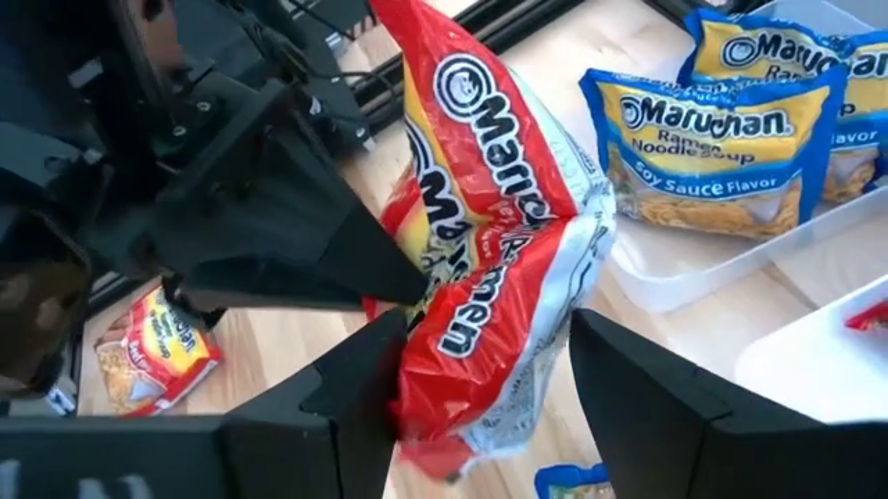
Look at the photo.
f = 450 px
If you slide a card upward over the picture from the bottom, which of the round logo at pixel (464,78) or the blue packet at pixel (565,480) disappears later?
Answer:
the round logo
Suppose a grasp at the current spot misses the blue packet at pixel (565,480). Seen from the camera, which side of the empty grasp is the blue packet at pixel (565,480) on, right or left?
Answer:
right
